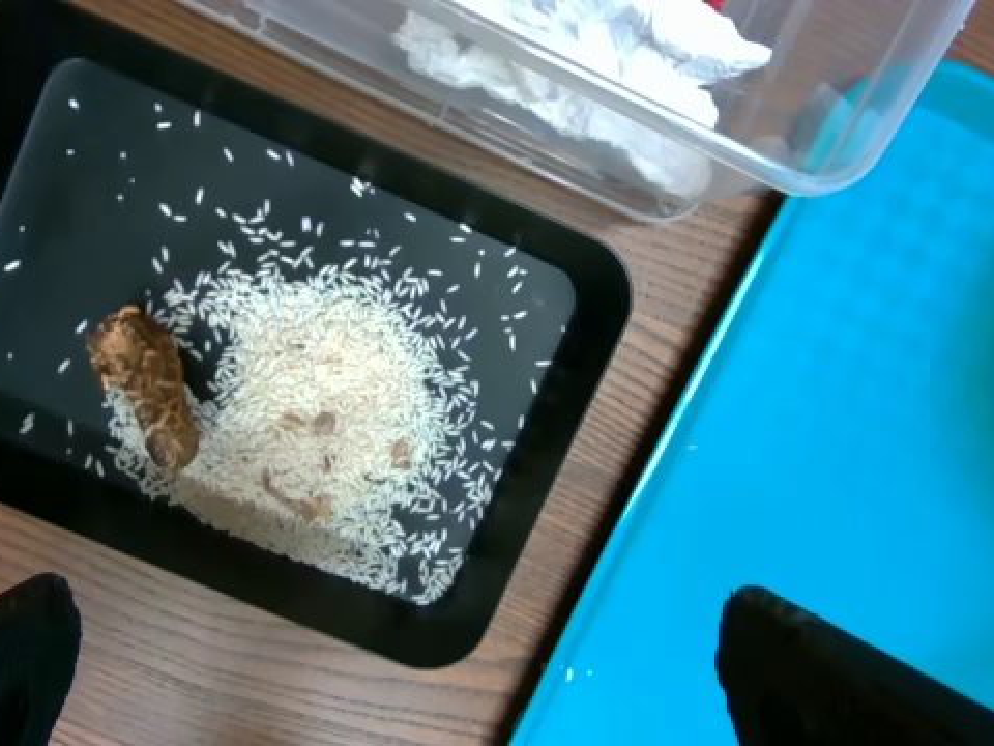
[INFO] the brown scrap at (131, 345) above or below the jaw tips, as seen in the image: Above.
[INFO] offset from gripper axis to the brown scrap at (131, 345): Left 4.3 inches, down 1.4 inches.
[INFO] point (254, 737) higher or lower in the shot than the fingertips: Lower.
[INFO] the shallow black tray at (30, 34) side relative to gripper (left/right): Left.
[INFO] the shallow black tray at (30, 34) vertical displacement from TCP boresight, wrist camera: Up 3.0 inches.
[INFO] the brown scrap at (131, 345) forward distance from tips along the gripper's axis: 6.9 inches.
